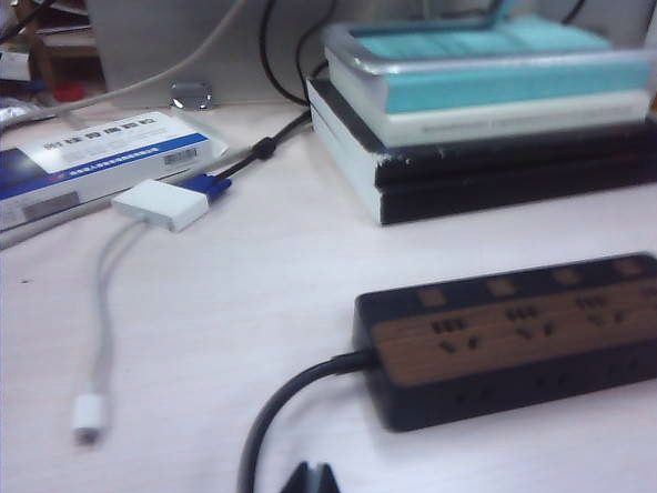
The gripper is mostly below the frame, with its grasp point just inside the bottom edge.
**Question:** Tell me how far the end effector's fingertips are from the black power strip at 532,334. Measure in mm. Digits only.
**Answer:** 181

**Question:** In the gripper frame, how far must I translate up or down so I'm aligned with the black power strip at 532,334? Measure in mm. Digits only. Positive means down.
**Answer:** 71

